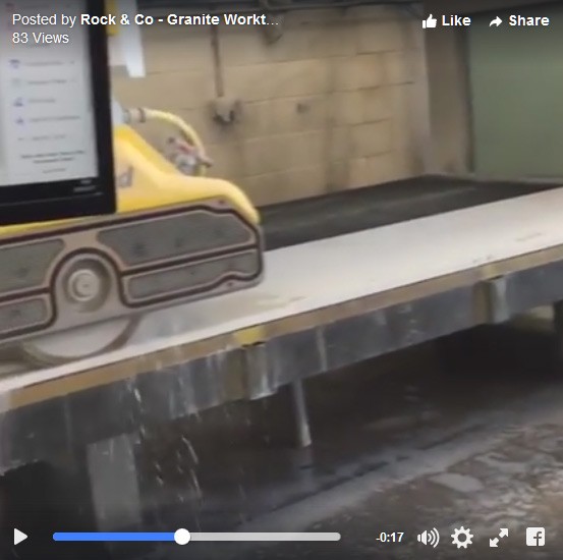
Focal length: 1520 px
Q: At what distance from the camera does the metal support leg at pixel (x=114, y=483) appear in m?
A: 4.87
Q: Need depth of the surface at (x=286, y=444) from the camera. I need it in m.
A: 5.74
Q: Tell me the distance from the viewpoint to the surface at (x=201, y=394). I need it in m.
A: 4.68
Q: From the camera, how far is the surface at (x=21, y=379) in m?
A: 4.43
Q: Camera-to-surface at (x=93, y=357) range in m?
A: 4.56
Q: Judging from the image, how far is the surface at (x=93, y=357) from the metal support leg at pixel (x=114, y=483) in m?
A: 0.52
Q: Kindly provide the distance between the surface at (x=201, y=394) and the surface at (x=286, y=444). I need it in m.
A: 1.12
